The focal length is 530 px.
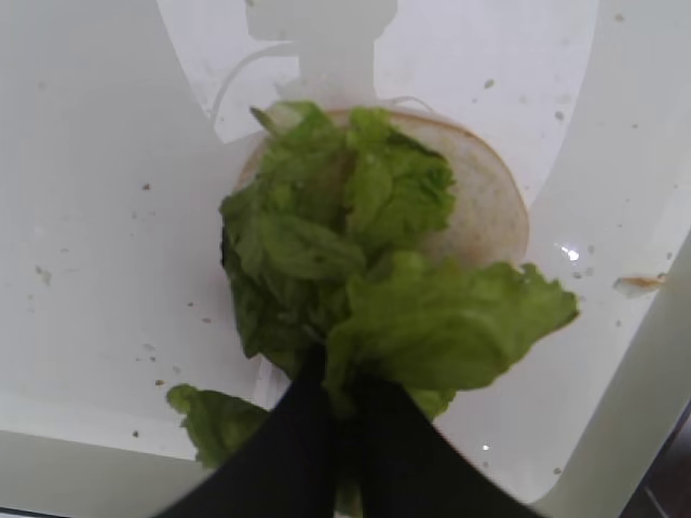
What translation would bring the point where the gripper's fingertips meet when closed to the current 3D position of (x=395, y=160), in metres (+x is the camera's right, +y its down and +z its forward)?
(0.012, -0.053, 0.010)

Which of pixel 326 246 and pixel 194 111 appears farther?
pixel 194 111

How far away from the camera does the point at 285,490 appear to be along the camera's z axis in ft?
0.220

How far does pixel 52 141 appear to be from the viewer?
151mm

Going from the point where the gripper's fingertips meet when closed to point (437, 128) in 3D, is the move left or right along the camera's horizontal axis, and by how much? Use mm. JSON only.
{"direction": "right", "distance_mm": 26}

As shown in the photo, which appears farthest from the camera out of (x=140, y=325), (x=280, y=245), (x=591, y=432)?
(x=591, y=432)

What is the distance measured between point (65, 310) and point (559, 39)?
0.557ft

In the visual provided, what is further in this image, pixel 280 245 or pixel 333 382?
pixel 280 245

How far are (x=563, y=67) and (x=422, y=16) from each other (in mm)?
42

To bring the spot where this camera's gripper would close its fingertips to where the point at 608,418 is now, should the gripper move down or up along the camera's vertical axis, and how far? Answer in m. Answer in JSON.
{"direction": "down", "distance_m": 0.030}

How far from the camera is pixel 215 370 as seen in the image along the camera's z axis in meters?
0.182

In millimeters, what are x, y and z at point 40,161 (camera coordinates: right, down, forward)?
(-89, -23, 153)

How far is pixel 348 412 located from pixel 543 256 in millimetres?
99

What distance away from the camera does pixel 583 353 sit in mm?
184

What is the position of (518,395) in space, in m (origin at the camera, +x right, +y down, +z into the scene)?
(0.061, 0.055, 0.190)

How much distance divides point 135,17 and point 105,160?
40mm

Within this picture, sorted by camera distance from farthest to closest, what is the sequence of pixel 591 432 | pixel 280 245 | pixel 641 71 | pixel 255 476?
1. pixel 591 432
2. pixel 641 71
3. pixel 280 245
4. pixel 255 476

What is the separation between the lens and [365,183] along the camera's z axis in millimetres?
125

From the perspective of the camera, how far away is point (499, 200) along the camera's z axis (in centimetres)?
15.9

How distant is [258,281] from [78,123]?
7.4 centimetres

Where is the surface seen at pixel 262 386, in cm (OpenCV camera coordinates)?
(-3.0, 5.0, 18.5)

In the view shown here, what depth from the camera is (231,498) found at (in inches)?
2.55

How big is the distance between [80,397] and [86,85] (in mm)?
107

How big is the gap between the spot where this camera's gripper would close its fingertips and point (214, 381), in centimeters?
8.1

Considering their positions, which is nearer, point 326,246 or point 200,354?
point 326,246

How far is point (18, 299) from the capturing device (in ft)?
0.556

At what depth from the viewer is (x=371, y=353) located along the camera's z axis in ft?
0.338
